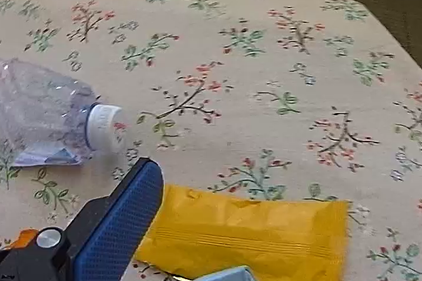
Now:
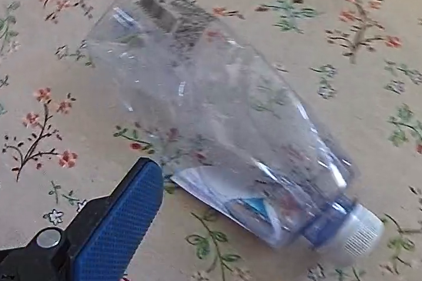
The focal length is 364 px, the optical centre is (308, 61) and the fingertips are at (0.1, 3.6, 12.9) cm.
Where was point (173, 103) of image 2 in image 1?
out of view
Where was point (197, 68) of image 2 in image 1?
out of view
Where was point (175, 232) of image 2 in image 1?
[28, 196]
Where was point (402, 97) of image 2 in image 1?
[126, 41]
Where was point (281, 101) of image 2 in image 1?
[50, 84]
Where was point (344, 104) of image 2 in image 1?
[89, 66]
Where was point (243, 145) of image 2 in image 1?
[36, 120]
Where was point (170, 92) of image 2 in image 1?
out of view
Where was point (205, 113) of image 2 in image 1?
[8, 114]
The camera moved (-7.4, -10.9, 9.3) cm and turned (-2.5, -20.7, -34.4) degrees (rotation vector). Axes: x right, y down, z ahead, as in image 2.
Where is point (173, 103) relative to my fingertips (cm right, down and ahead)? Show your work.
Same point in image 1: out of view, so can't triangulate
Depth ~ 18.0 cm
Right of the camera ~ -7.0 cm
Down from the camera ~ 2.2 cm
Offset = (right, down, depth) - fingertips = (-7.0, 2.2, 18.0) - (0.1, 3.6, 12.9) = (-7.1, -1.4, 5.1) cm
Between the fingers? no
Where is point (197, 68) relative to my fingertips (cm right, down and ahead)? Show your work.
Same point in image 1: out of view, so can't triangulate
Depth ~ 17.5 cm
Right of the camera ~ -5.5 cm
Down from the camera ~ 0.4 cm
Offset = (right, down, depth) - fingertips = (-5.5, 0.4, 17.5) - (0.1, 3.6, 12.9) = (-5.6, -3.2, 4.6) cm
Between the fingers? no
